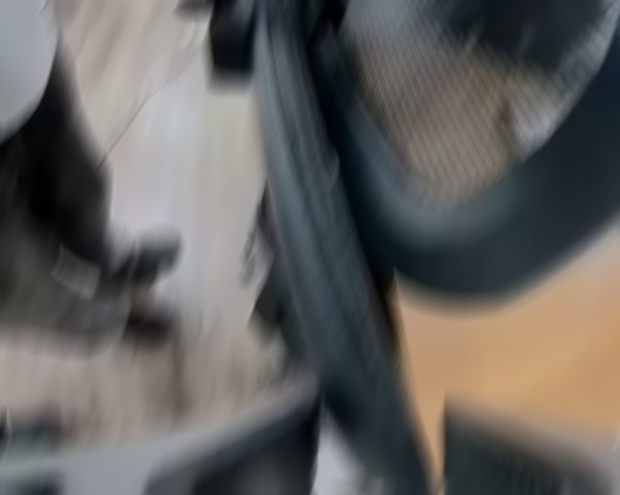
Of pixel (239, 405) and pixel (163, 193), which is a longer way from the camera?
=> pixel (163, 193)
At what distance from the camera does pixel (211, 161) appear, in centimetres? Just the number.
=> 119.9
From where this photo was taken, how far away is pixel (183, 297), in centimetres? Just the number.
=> 101.8
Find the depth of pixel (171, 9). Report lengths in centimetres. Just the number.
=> 143.4
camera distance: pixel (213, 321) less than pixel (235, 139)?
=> Yes
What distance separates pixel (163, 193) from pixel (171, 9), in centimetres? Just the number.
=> 118.6
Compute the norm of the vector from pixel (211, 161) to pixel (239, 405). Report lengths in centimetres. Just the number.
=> 89.9
